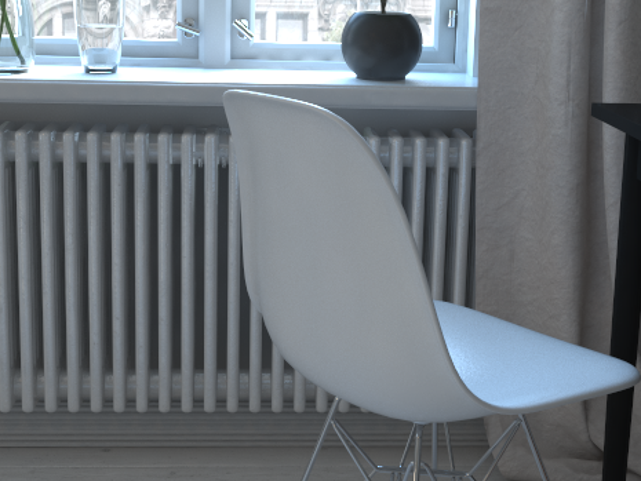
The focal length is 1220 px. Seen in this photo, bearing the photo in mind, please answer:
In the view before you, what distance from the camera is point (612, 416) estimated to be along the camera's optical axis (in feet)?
6.62

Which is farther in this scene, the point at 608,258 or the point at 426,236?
the point at 426,236

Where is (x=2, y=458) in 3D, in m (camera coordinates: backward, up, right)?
(-2.41, -0.42, -0.62)

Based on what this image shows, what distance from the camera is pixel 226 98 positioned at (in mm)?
1519

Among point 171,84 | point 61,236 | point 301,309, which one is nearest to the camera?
point 301,309

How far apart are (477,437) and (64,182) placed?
0.98 metres

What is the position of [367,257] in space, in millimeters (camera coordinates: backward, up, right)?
(-1433, -19, 55)

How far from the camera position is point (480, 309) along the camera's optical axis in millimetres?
2303

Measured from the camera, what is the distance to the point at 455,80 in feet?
7.61

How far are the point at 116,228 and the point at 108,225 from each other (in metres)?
0.15

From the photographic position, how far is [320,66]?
2.45 metres

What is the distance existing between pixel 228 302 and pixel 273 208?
81 cm

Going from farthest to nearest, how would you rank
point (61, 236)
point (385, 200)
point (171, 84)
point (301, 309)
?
point (61, 236)
point (171, 84)
point (301, 309)
point (385, 200)

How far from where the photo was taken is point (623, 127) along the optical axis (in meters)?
1.80

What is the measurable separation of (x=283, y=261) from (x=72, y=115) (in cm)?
96

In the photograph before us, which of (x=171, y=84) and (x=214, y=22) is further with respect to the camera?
(x=214, y=22)

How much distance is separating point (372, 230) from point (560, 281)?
89 cm

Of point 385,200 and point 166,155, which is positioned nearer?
point 385,200

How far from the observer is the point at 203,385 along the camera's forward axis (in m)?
2.40

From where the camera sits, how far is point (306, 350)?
5.12 ft

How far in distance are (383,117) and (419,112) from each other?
0.24 ft

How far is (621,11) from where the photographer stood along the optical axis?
208 cm

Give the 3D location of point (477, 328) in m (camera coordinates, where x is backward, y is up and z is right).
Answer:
(-1.85, -0.13, 0.24)
